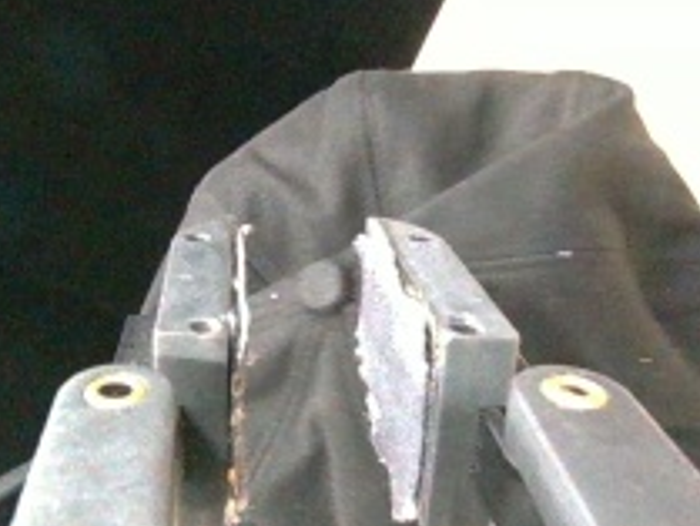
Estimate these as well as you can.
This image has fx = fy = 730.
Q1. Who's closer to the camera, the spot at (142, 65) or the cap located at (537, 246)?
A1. the cap located at (537, 246)

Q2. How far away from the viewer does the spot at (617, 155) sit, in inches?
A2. about 10.0 in

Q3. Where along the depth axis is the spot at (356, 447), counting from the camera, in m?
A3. about 0.245 m

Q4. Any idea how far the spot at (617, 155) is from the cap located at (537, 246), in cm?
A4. about 4.5 cm

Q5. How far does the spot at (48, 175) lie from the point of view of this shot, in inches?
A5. about 46.4 in

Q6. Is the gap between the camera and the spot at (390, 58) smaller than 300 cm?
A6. yes

